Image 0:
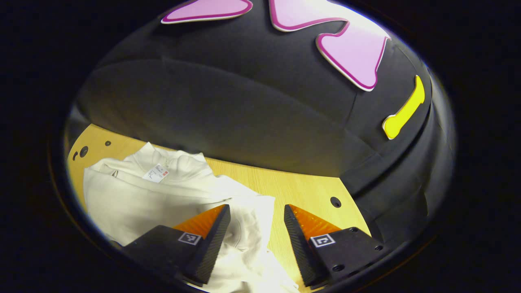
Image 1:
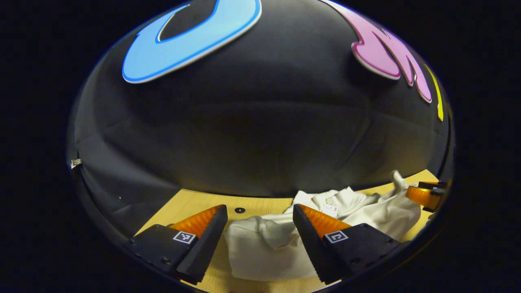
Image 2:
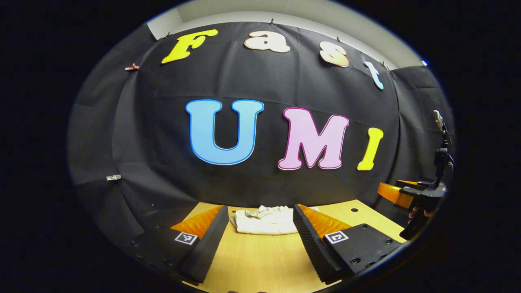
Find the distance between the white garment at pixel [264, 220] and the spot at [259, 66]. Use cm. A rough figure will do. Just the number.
86
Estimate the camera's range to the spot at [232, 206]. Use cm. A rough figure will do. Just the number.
69
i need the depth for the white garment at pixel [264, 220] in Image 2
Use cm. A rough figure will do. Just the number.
56
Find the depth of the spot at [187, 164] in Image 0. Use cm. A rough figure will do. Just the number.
27
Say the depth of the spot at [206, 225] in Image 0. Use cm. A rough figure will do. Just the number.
8
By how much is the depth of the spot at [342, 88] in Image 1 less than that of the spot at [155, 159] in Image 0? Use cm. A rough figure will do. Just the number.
11
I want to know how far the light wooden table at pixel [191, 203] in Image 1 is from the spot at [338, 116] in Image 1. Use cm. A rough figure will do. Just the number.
40
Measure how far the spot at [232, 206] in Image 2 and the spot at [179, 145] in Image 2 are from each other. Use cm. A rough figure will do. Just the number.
49
